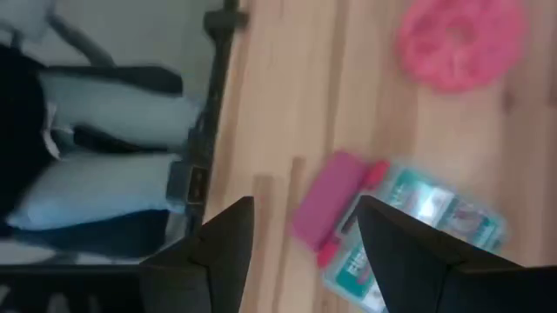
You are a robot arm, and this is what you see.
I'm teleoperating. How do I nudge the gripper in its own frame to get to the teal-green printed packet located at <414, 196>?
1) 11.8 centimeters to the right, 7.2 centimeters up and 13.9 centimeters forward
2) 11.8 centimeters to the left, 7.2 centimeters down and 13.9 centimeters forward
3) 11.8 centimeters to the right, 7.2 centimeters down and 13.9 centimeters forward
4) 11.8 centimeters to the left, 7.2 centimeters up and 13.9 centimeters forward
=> 3
